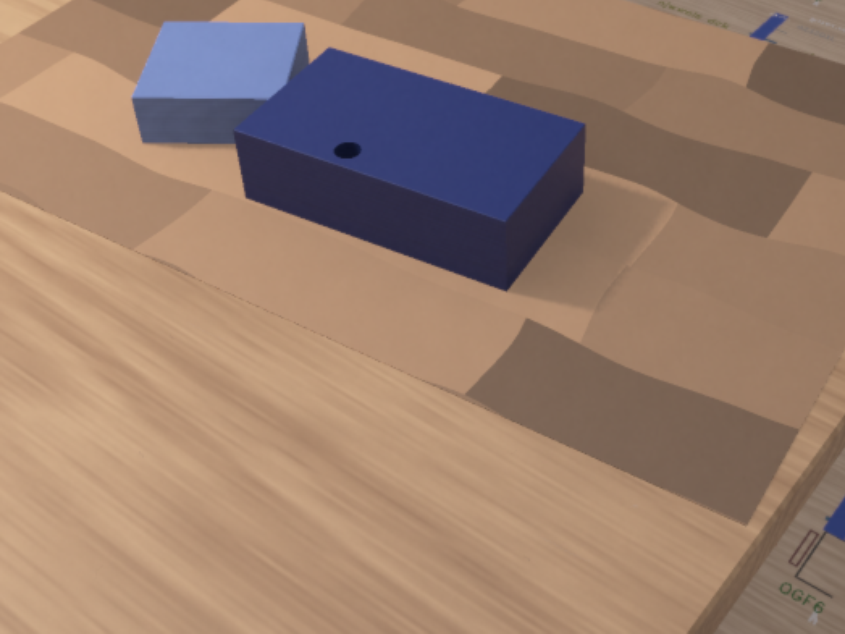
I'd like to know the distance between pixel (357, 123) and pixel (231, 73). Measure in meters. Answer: 0.105
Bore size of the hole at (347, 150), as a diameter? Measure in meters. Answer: 0.014
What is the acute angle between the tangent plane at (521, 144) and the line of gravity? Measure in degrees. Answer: 90
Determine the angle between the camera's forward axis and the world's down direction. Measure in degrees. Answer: 46
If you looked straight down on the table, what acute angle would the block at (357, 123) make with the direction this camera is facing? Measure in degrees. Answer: 56
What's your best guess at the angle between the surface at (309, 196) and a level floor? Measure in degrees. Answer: 90
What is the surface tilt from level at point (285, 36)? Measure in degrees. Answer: 0
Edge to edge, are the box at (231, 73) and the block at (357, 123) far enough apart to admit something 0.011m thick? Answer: No.
